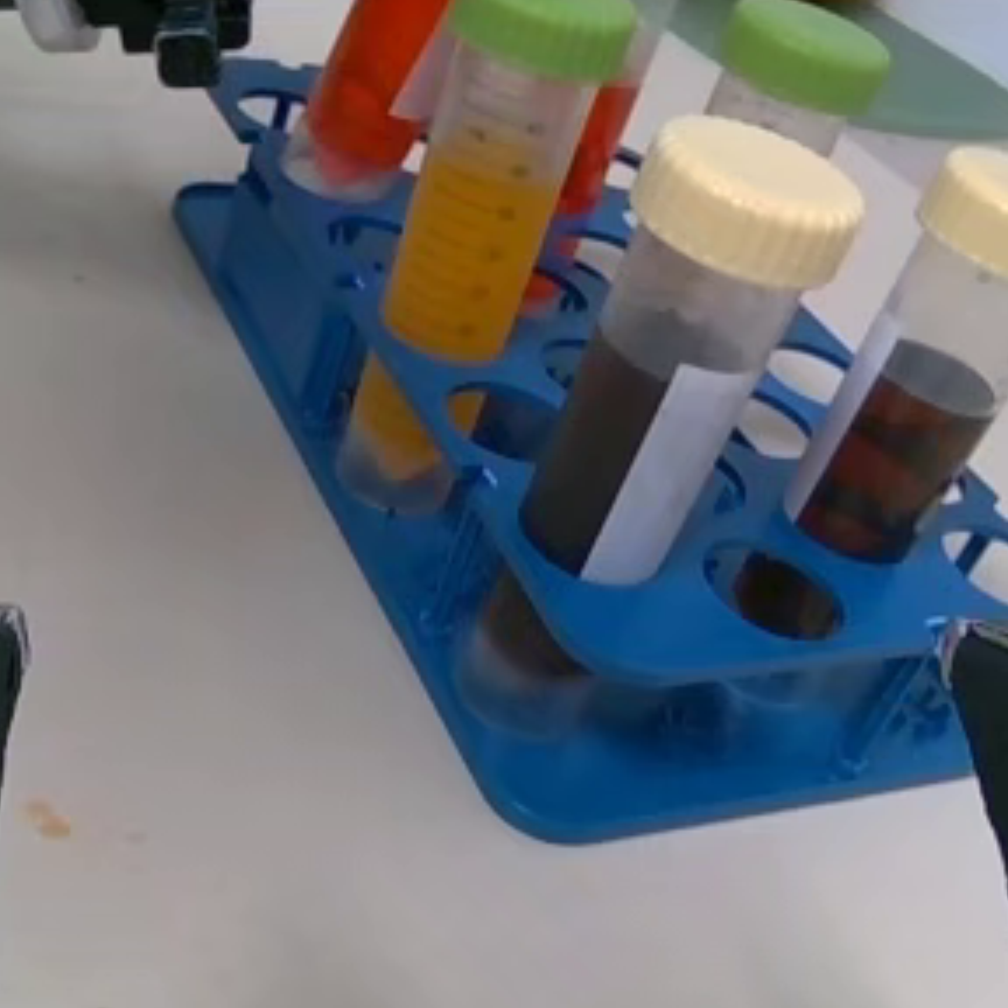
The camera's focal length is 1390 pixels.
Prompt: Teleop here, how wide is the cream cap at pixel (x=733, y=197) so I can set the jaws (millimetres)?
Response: 33

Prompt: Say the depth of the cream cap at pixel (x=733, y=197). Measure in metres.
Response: 0.202

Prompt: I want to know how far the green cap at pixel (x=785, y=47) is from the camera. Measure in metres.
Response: 0.274

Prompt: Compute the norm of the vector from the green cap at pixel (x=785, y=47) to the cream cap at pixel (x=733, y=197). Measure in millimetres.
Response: 94

